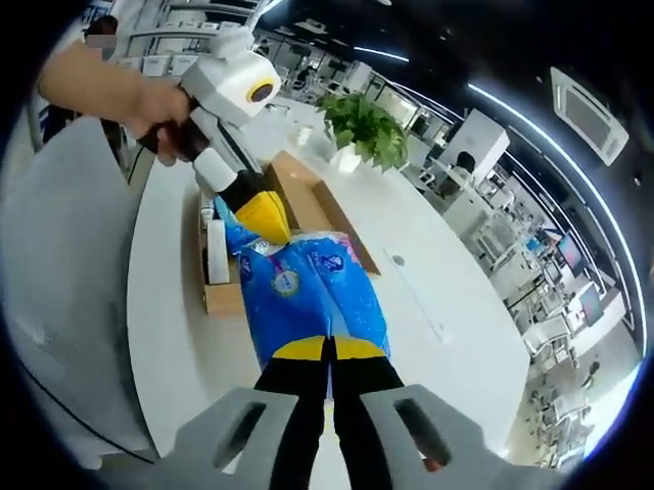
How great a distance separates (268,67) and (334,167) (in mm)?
690

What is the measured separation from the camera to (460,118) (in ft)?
13.90

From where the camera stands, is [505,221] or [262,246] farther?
[505,221]

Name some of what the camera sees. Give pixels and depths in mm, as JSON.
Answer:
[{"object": "soft blue plastic tissue pack", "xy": [311, 297], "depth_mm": 129}, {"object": "white table", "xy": [174, 336], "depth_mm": 215}]

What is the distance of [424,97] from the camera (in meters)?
4.56

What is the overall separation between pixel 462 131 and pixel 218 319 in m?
6.04

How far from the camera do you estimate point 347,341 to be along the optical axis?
99 mm

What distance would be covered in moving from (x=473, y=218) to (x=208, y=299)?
321.2cm

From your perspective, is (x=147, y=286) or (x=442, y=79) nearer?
(x=147, y=286)

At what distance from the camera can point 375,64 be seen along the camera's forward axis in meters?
4.53

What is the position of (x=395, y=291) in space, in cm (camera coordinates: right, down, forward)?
(15.6, 11.4, 46.6)

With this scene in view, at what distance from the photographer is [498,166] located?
4.47m

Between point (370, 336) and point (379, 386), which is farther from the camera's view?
point (370, 336)

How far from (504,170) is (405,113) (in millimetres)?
3356

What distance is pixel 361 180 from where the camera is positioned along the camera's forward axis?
0.82 m

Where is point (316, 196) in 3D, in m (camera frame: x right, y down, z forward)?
(-0.029, -0.116, 0.541)

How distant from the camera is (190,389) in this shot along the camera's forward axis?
0.18 metres

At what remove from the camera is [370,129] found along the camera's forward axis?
0.64 meters
